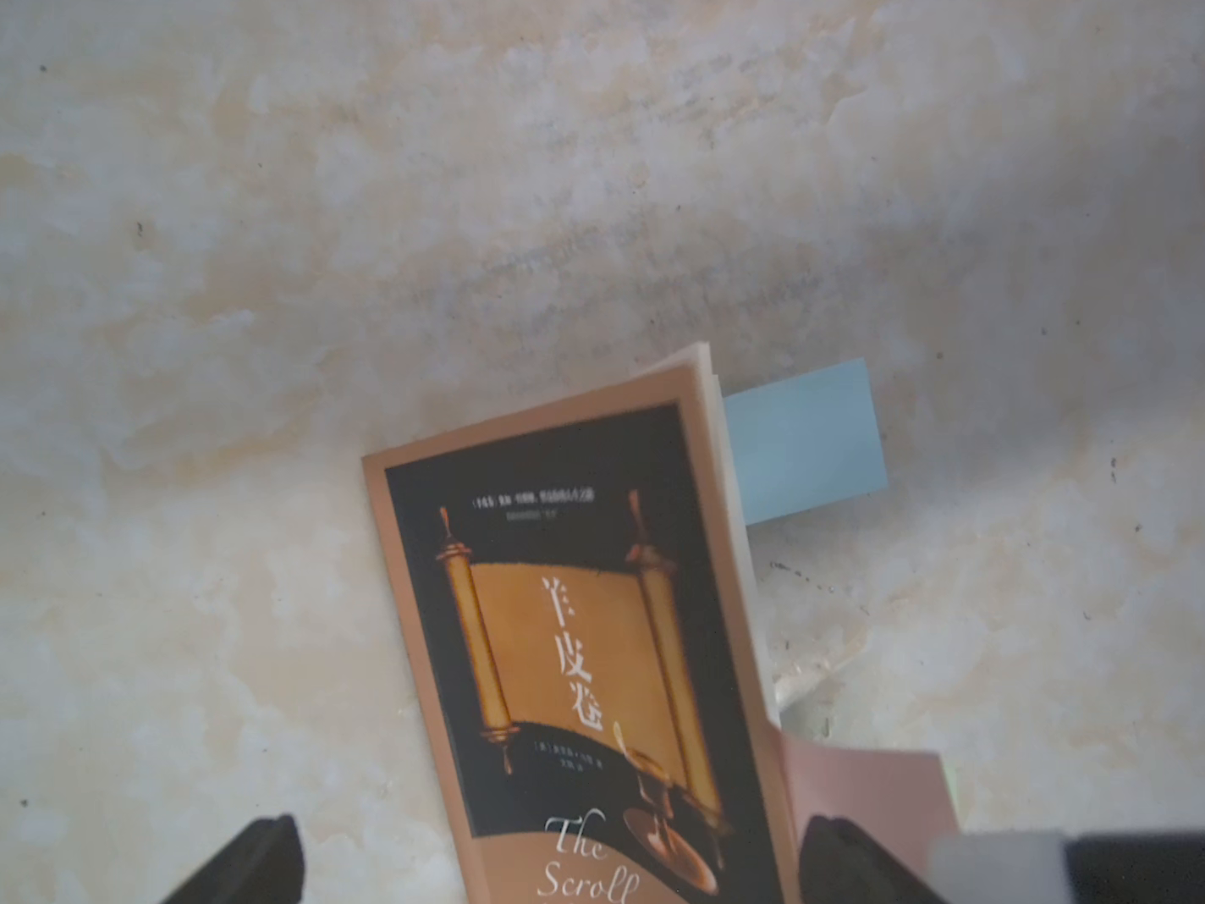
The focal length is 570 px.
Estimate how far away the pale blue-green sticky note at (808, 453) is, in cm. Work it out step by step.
True size: about 5.4 cm
Edge pixels: (788, 378), (822, 503)
Size in the image = sqrt((822 - 788)^2 + (503 - 378)^2) = 130 px
Distance from the camera = focal length * true size / size in the image = 570 * 5.4 / 130 = 23.7 cm
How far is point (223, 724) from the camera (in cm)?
21.3
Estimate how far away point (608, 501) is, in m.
0.148
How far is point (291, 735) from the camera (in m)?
0.217
